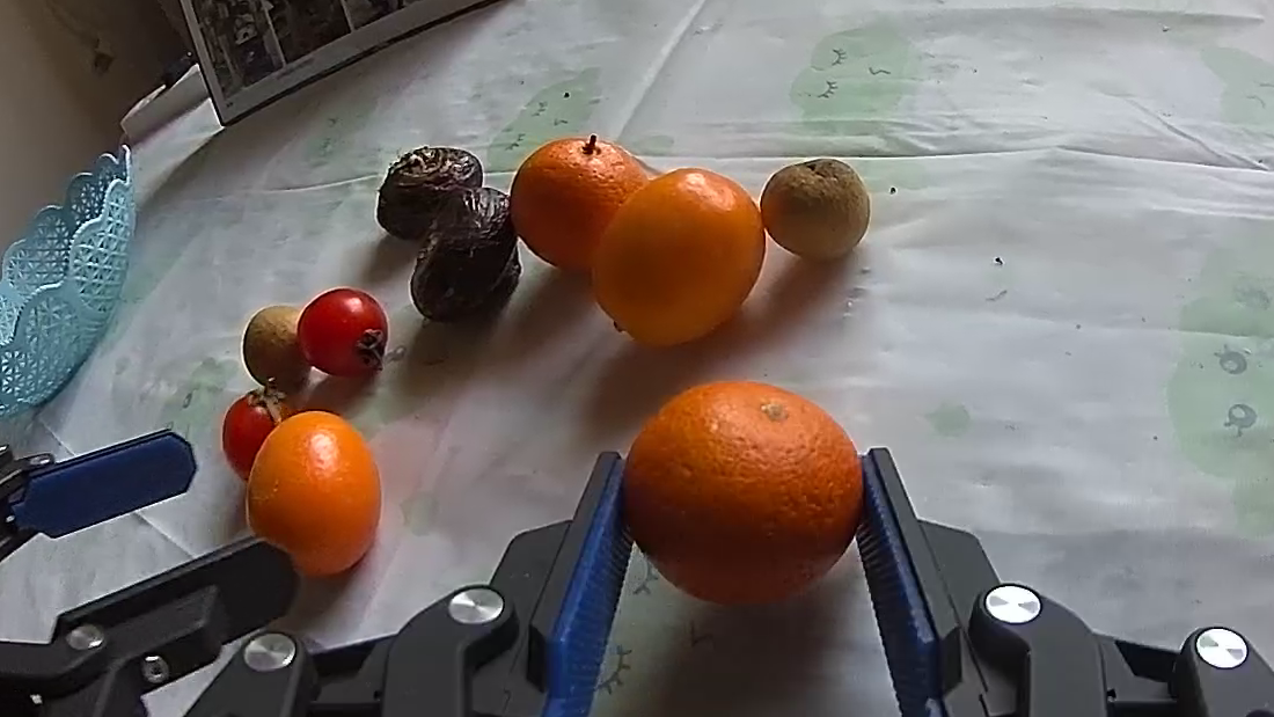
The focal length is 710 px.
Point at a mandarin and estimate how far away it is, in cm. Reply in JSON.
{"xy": [746, 506], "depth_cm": 10.2}
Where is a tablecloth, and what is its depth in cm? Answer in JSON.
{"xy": [1099, 81], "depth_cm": 21.0}
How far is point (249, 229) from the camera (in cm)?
29.2
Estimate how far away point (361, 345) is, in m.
0.190
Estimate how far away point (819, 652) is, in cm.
11.7
